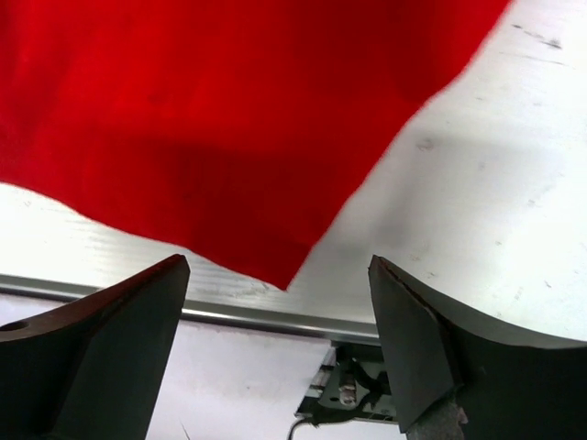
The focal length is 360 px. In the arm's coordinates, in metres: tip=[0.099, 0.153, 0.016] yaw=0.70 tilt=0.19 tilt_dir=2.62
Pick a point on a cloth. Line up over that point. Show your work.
Cloth: at (215, 127)
Spot straight below the gripper: (279, 256)
Error right in the picture ≈ -0.020 m
Error up in the picture ≈ 0.057 m
Picture right, in the arm's axes = (cos(yaw), sin(yaw)) = (cos(0.70), sin(0.70)) = (0.765, 0.644)
Picture up, in the arm's axes = (-sin(yaw), cos(yaw)) = (-0.644, 0.765)
Move = error right * picture right + error up * picture up = -0.020 * (0.765, 0.644) + 0.057 * (-0.644, 0.765) = (-0.052, 0.031) m
New position = tip + move = (0.099, 0.153) + (-0.052, 0.031) = (0.047, 0.184) m
Distance to move = sqrt((-0.052)^2 + 0.031^2) = 0.061 m
Lined up already (within 0.02 m)? 0.061 >= 0.02, so no
